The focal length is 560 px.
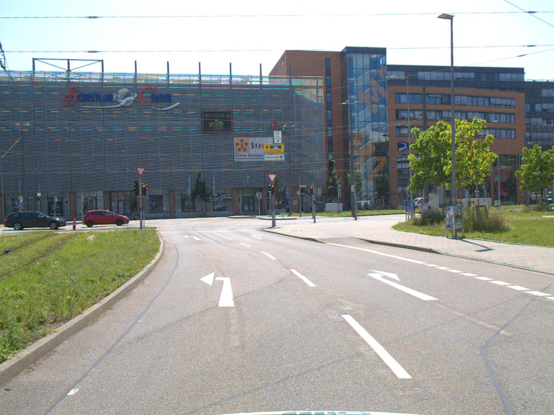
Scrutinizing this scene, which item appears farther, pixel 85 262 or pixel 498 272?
pixel 85 262

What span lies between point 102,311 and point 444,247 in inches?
527

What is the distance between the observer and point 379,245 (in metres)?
23.2

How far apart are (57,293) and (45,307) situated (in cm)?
78

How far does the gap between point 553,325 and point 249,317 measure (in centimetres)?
399

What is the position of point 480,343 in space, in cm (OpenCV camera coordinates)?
(224, 143, 609)

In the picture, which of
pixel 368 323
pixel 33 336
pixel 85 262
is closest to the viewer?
pixel 33 336

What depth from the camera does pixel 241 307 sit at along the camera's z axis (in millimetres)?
8734

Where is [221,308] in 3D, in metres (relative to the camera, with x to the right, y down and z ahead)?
(-0.86, 1.50, 8.73)

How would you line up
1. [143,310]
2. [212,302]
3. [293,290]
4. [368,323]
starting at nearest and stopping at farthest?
1. [368,323]
2. [143,310]
3. [212,302]
4. [293,290]

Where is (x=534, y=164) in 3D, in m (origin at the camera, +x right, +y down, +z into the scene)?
(24.88, -3.93, 53.20)

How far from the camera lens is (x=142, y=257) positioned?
1653 cm

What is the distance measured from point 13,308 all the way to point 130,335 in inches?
84.8

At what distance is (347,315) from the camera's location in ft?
26.0

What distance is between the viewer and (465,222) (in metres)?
24.6

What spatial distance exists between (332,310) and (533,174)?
52.8 m

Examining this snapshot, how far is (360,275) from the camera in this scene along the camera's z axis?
1253cm

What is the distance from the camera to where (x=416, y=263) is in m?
15.0

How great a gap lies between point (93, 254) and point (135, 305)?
1011cm

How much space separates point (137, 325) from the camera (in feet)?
24.6

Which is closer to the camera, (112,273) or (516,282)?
(516,282)

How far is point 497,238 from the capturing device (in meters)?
20.4

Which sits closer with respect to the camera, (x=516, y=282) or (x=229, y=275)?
(x=516, y=282)
